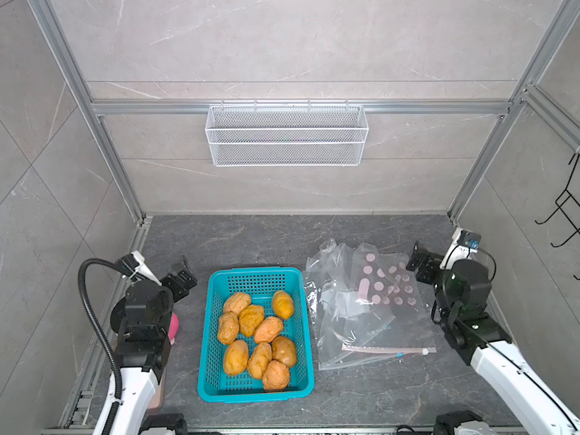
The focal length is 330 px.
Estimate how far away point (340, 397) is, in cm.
83.3
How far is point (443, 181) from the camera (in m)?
1.176
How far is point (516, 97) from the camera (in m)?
0.913
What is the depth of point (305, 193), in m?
1.197
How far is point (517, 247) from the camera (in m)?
0.949
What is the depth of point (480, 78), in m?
0.904
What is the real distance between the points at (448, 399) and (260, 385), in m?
0.470
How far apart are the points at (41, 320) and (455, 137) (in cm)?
124.6
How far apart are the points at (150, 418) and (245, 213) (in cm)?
75.2
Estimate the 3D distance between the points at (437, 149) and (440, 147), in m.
0.011
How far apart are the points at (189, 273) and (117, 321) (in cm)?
32.0
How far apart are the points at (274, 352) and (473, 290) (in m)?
0.498
